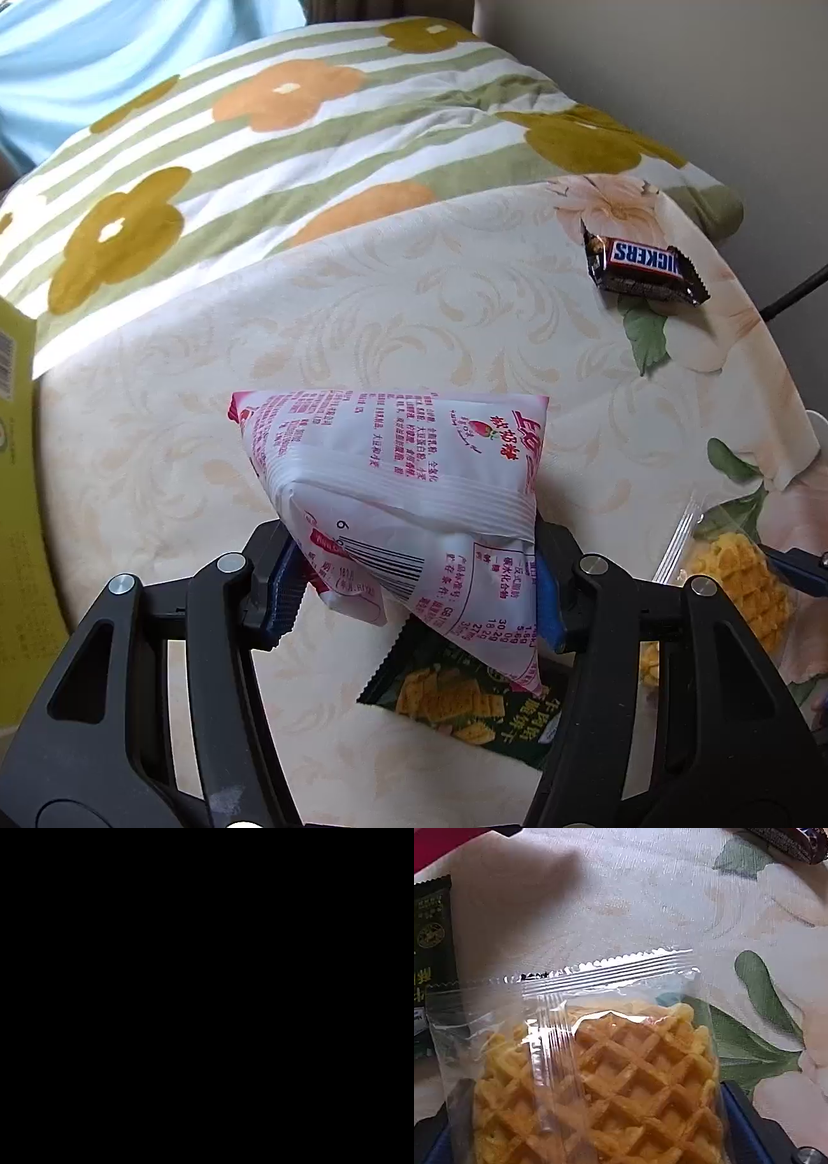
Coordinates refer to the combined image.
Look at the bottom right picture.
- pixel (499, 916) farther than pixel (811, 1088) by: 3.1cm.
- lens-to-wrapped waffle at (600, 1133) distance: 8.9cm.
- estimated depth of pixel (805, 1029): 13.1cm.
